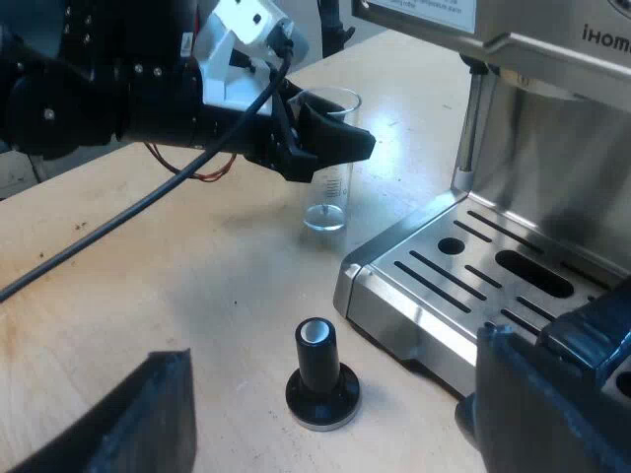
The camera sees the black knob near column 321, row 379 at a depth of 377 mm.
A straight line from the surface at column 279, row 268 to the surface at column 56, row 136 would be 220 mm long.
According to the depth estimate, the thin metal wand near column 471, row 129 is 413 mm from the camera.
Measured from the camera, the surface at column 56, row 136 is 334 mm away.
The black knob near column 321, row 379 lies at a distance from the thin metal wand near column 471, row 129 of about 196 mm.
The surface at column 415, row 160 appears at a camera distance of 613 mm.
